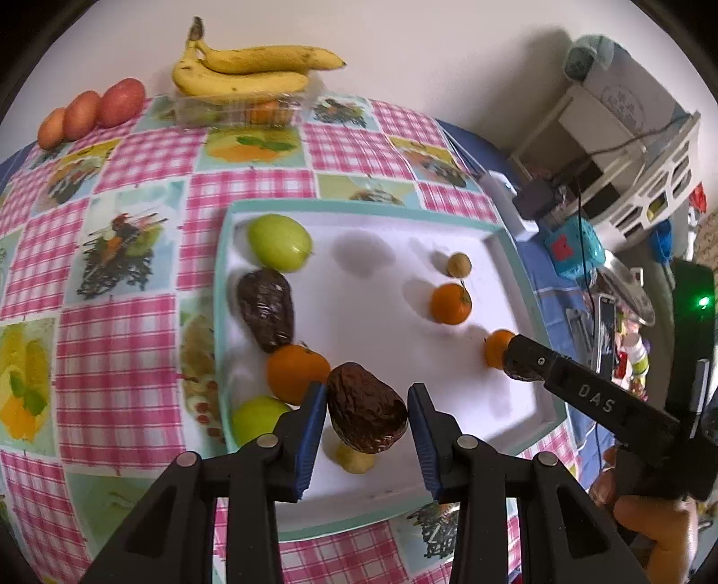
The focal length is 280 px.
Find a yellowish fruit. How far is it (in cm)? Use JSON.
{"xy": [355, 458], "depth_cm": 15.1}
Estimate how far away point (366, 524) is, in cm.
12.7
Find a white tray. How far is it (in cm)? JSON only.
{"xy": [512, 274], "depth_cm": 28.0}
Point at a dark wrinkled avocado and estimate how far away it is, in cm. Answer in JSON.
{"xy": [366, 413], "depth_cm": 11.0}
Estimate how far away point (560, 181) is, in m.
0.263
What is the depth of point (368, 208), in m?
0.226
